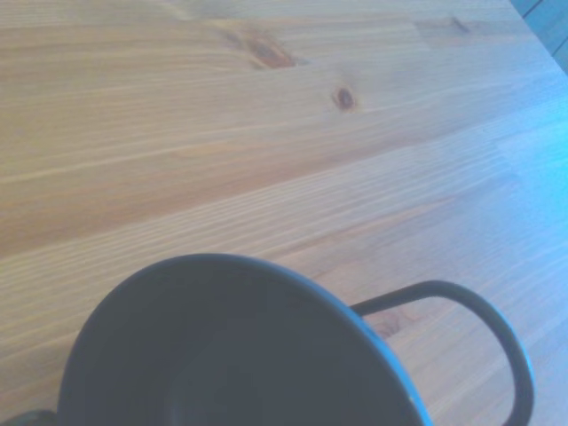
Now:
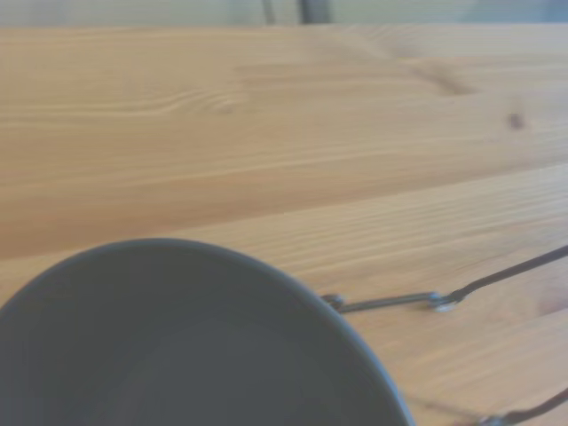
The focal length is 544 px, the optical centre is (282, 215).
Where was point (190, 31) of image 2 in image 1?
out of view
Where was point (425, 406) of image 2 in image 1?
out of view
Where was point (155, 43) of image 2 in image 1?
out of view
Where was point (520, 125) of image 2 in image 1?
[348, 104]
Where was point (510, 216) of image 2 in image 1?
[333, 220]
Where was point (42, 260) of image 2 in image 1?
out of view
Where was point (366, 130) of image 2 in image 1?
[149, 116]
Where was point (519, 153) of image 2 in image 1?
[347, 140]
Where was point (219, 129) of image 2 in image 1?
out of view
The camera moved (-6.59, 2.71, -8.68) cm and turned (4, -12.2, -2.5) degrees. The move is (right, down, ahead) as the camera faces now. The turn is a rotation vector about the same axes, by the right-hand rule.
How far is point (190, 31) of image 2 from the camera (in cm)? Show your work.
In image 1: out of view, so can't triangulate
Estimated depth ≈ 39.0 cm
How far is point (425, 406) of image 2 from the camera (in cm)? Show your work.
In image 1: out of view, so can't triangulate
Estimated depth ≈ 29.6 cm
